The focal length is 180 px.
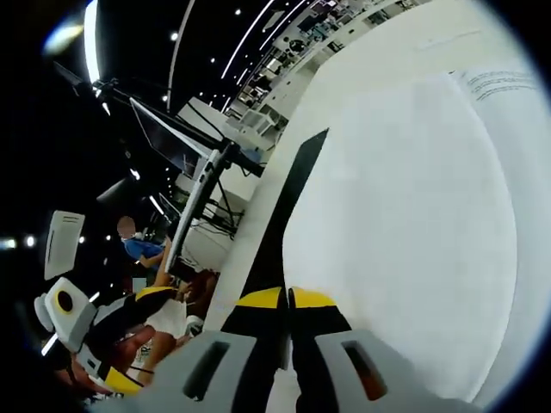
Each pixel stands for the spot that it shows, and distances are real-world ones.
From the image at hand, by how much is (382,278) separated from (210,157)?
0.33 meters

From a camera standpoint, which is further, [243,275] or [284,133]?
[284,133]

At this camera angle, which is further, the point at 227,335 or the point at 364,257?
the point at 364,257

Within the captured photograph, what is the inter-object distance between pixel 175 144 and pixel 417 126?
436 millimetres

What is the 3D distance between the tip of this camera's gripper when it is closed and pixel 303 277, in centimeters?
3.6

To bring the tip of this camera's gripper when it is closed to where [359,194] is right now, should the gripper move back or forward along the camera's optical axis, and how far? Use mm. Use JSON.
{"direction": "forward", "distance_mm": 27}

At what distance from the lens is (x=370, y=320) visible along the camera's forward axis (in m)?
0.09

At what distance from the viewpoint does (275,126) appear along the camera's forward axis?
292.5cm

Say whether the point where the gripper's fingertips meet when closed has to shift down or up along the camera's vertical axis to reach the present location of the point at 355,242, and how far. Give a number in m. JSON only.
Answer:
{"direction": "up", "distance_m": 0.038}

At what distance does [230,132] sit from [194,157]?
3.81 meters

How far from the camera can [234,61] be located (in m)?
3.73

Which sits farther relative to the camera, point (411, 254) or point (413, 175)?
point (413, 175)

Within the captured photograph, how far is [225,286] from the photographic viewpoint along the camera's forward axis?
1.043 ft

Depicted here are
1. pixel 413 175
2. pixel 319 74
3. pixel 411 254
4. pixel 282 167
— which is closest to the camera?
pixel 411 254

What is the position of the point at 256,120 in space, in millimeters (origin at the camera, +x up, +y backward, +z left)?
(1562, -2827, 453)

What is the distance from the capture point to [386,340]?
72 mm

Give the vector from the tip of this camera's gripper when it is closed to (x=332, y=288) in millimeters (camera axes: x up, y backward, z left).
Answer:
(2, -2, -34)

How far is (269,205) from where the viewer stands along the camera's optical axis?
0.32 metres

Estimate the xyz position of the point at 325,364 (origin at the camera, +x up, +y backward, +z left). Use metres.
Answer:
(-0.053, -0.045, -0.015)

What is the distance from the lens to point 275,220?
27.3cm

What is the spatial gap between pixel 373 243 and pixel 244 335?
0.10 m

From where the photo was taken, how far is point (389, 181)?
0.423ft

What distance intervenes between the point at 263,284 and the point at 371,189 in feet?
0.54

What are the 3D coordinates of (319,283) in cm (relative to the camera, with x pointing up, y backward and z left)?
(-5.9, -13.9, -3.1)

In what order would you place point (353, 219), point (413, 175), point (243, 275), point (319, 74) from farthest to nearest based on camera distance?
point (319, 74) → point (243, 275) → point (353, 219) → point (413, 175)

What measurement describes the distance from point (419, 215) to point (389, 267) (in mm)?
39

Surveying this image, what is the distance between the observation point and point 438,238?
76mm
